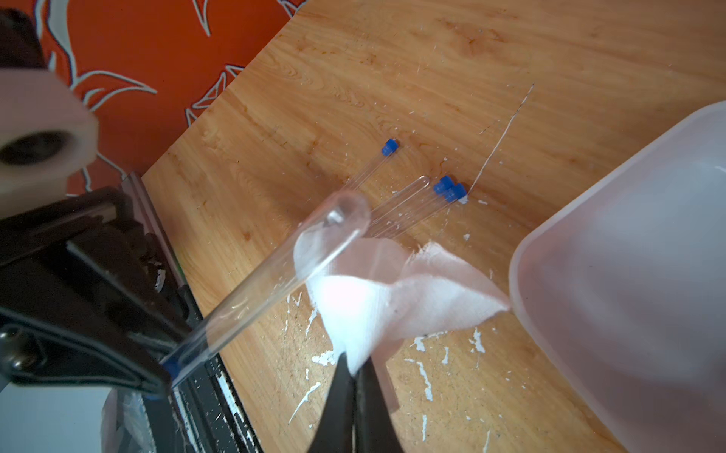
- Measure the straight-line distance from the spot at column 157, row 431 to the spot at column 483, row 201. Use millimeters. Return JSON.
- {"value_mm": 485}
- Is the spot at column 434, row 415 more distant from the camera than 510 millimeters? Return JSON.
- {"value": false}
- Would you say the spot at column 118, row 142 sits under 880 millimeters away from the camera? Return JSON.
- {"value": true}
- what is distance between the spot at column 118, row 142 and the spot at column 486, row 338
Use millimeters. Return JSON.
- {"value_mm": 757}
